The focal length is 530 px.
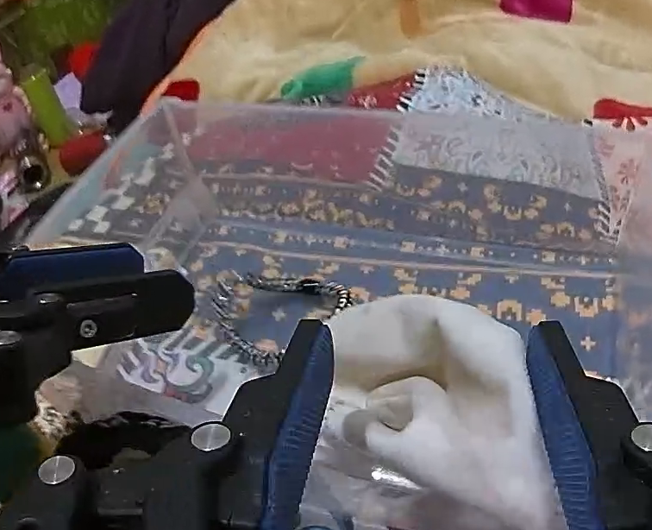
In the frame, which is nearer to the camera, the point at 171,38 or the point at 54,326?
the point at 54,326

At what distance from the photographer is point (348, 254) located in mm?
278

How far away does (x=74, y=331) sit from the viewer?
12.6cm

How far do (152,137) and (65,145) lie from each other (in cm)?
73.7

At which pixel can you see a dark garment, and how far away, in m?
(183, 15), 0.732 m

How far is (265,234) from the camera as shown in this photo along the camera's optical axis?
300 mm

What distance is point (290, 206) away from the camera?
30.3 centimetres

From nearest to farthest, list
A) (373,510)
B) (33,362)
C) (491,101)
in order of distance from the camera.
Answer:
1. (33,362)
2. (373,510)
3. (491,101)

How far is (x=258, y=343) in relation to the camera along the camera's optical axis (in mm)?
249

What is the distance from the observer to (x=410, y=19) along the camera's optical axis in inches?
21.78

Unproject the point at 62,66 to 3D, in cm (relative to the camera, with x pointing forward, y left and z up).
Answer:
(109.7, 64.7, 44.1)

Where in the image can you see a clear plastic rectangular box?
(648, 240)

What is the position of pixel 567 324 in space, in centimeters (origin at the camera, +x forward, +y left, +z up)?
(21.8, -10.6, -2.8)

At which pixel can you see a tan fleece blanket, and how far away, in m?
(485, 15), 0.516 m

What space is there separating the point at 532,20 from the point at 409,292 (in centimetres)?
40.1

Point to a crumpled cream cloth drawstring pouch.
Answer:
(441, 395)

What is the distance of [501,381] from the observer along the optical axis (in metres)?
0.114

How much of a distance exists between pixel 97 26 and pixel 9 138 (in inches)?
27.39

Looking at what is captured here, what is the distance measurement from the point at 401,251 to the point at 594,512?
8.38 inches

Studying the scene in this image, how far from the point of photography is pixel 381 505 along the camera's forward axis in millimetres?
162

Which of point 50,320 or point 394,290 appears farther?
point 394,290
